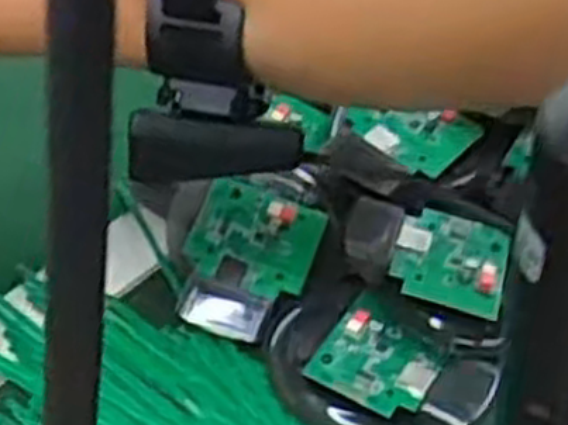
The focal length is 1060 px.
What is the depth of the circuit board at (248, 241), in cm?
52.8
